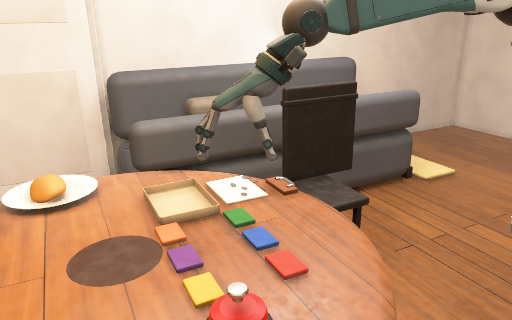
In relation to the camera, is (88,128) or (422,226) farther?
(88,128)

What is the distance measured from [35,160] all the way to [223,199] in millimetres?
2252

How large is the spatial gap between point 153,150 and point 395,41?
300.0cm

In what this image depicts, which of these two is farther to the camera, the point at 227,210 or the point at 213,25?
the point at 213,25

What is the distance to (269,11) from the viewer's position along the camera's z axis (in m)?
3.42

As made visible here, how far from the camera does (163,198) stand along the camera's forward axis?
45.67 inches

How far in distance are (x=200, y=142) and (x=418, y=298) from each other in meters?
1.60

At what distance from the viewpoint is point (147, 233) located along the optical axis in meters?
0.97

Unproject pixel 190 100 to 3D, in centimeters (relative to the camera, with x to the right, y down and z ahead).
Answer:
(-48.5, -44.1, 296.0)

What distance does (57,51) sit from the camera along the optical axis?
271.1 cm

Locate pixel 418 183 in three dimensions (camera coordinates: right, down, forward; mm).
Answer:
(1283, 186, 3156)

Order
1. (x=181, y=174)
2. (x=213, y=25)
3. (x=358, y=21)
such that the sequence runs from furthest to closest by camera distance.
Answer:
(x=213, y=25) → (x=181, y=174) → (x=358, y=21)

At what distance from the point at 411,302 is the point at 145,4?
8.628ft

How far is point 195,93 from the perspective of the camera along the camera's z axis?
3.02 meters

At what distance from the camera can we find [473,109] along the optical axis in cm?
461.4

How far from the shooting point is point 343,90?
77.17 inches

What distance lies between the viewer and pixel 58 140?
2.87 m

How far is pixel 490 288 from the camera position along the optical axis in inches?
75.07

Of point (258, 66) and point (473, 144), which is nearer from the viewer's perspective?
point (258, 66)

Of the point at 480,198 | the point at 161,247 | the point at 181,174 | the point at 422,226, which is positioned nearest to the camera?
the point at 161,247

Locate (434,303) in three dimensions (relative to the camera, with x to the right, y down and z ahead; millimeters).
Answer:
(810, 651, 1814)

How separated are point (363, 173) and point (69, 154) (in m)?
2.18

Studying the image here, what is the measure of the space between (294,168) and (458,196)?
5.289 feet
